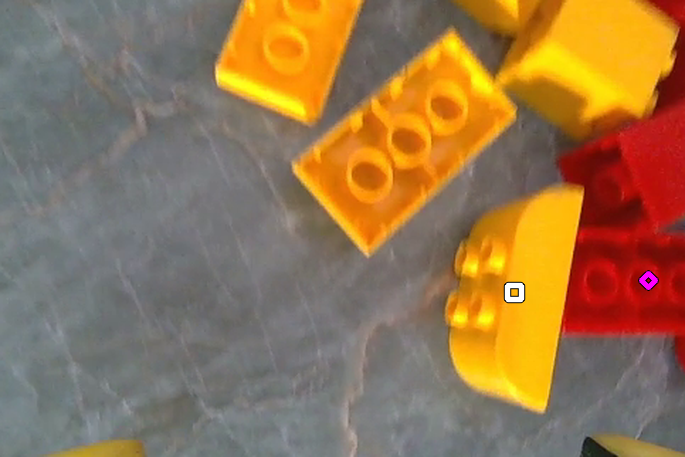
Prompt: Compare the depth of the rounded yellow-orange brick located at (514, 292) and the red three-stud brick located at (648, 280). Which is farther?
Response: the red three-stud brick

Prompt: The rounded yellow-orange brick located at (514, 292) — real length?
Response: 5.8 centimeters

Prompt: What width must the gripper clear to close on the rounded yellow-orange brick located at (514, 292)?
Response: 3.2 centimeters

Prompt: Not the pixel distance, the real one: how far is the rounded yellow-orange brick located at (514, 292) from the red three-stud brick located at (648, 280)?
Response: 5.8 centimeters

